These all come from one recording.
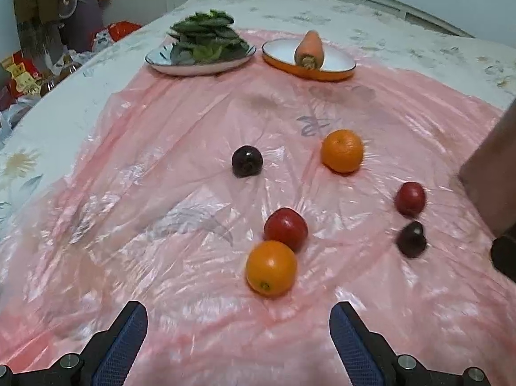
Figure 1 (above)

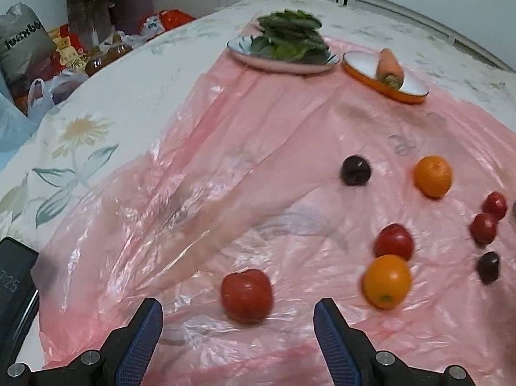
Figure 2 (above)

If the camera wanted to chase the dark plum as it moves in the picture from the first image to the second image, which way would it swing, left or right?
right
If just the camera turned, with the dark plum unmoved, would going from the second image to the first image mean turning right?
yes
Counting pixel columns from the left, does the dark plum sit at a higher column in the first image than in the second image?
no
